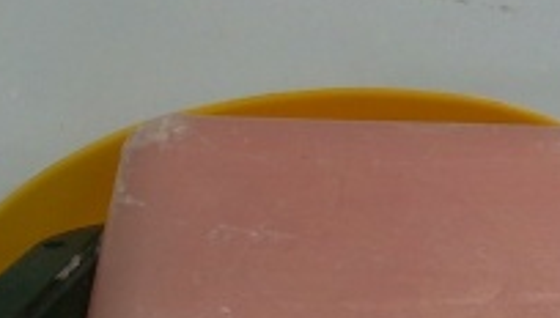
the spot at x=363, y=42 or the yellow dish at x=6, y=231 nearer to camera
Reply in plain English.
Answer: The nearer to the camera, of the spot at x=363, y=42 and the yellow dish at x=6, y=231, is the yellow dish at x=6, y=231.
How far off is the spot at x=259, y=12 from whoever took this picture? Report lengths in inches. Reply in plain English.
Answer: Looking through the camera, the spot at x=259, y=12 is about 7.3 inches away.
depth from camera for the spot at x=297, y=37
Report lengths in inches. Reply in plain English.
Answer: From where the picture was taken, the spot at x=297, y=37 is about 7.2 inches away.
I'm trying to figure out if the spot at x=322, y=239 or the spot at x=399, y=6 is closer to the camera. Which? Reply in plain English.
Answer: Comparing the spot at x=322, y=239 with the spot at x=399, y=6, the nearer to the camera is the spot at x=322, y=239.
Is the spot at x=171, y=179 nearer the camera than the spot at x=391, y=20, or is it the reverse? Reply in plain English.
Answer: Between the spot at x=171, y=179 and the spot at x=391, y=20, the one that comes first in depth is the spot at x=171, y=179.
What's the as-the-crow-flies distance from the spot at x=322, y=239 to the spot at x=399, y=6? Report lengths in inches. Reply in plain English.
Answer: The distance of the spot at x=322, y=239 from the spot at x=399, y=6 is about 5.1 inches.
